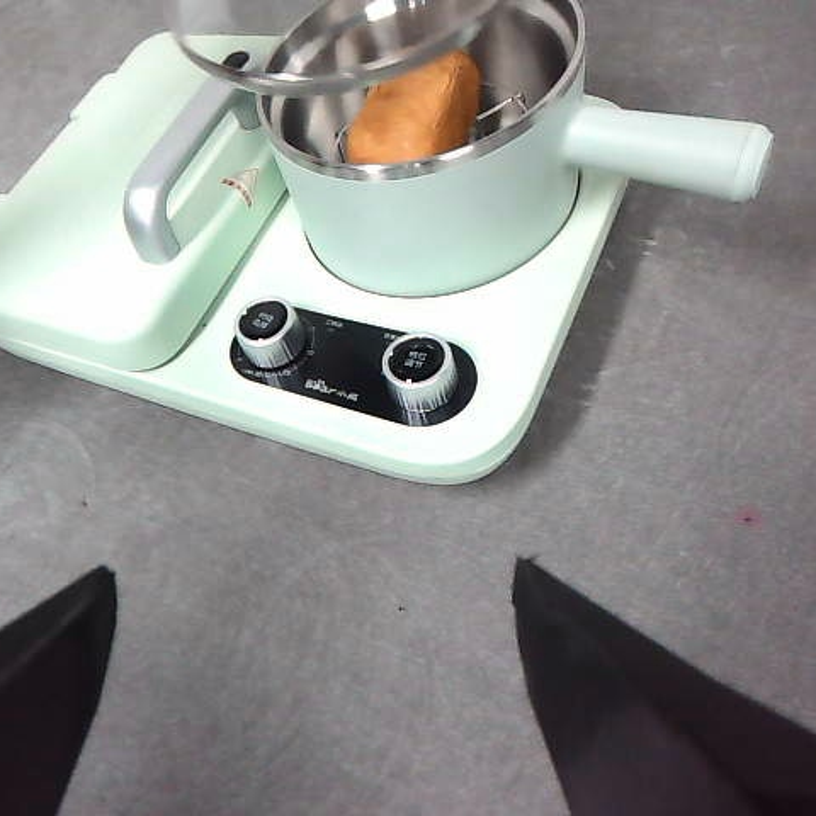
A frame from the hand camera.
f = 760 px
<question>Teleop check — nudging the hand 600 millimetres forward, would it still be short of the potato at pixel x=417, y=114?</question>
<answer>nope</answer>
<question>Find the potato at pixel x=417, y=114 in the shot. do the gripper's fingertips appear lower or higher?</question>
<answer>lower</answer>
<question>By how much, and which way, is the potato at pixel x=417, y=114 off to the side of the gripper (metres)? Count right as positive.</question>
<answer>+0.048</answer>
